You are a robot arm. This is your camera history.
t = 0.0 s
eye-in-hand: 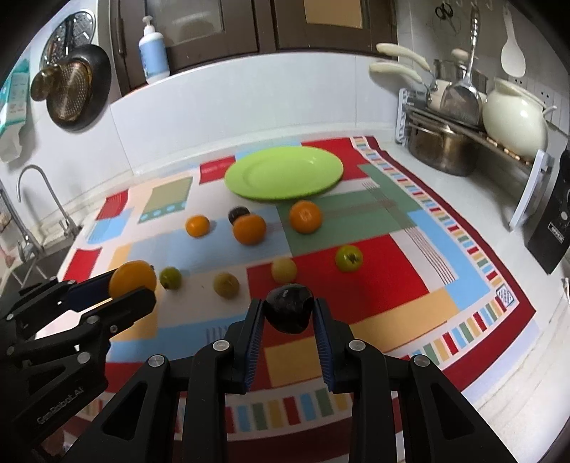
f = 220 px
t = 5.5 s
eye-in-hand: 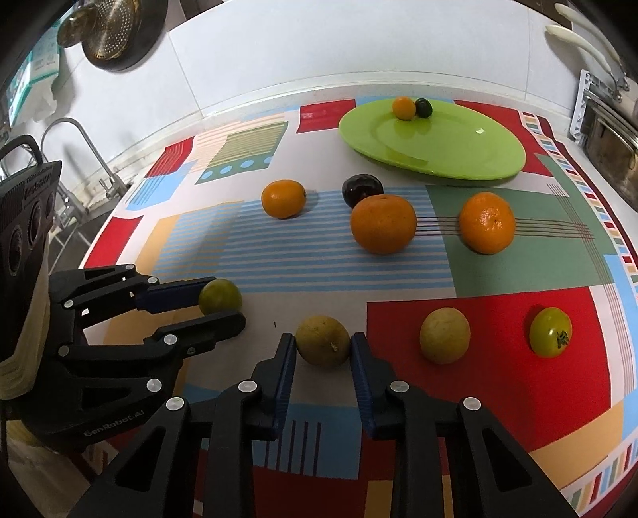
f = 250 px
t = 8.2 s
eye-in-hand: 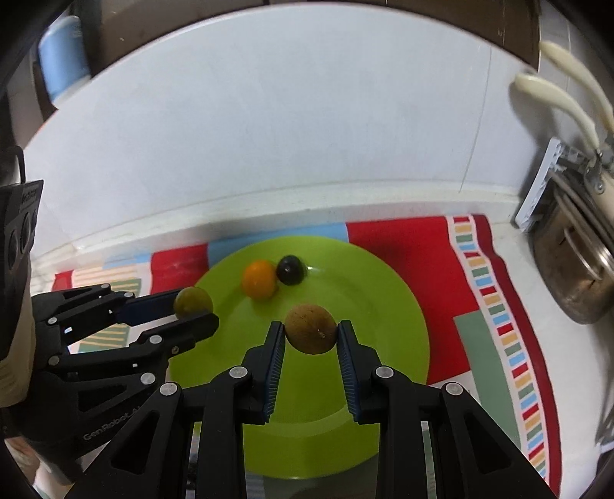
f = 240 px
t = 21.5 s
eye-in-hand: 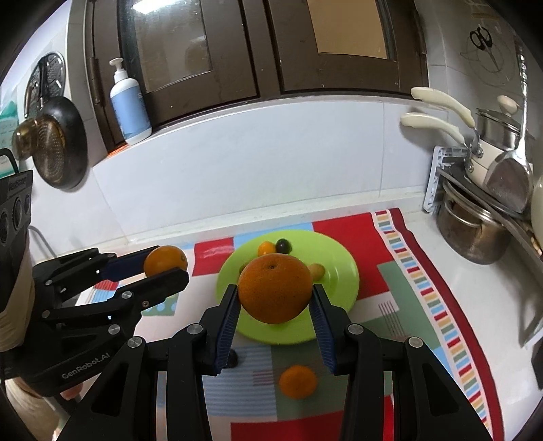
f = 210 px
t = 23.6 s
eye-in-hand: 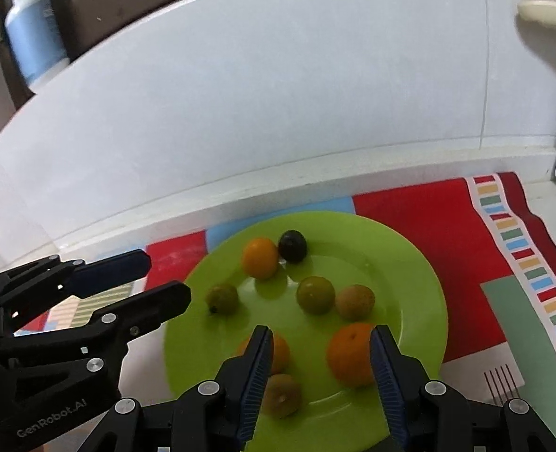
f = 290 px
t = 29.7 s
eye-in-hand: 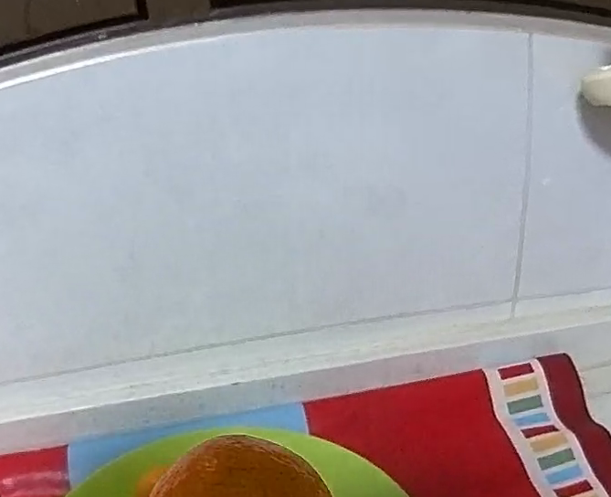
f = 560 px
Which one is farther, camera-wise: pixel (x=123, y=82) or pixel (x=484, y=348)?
pixel (x=484, y=348)

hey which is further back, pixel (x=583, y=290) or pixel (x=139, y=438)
pixel (x=583, y=290)

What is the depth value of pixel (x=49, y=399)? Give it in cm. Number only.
32.7

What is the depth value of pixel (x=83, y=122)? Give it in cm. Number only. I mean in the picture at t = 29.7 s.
27.5

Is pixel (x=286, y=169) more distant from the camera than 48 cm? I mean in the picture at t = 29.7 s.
Nope.

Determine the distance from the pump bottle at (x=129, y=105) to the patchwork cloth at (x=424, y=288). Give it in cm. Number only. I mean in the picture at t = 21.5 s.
58.9

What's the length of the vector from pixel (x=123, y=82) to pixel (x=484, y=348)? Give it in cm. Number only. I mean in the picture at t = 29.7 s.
27.9

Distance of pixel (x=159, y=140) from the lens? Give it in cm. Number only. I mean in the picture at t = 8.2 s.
17.0

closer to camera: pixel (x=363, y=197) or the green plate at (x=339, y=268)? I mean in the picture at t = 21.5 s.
green plate at (x=339, y=268)

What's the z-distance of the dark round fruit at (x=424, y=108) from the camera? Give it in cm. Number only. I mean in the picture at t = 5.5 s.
25.0

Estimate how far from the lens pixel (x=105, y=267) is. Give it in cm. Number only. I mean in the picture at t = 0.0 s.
27.3

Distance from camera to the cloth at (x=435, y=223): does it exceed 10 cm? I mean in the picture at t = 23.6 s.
Yep.

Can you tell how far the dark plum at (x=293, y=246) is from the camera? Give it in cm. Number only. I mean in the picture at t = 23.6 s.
24.8

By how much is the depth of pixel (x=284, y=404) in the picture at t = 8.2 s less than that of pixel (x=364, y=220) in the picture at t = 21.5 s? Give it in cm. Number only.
23.4

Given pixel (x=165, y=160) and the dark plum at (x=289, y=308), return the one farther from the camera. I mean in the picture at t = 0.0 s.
pixel (x=165, y=160)

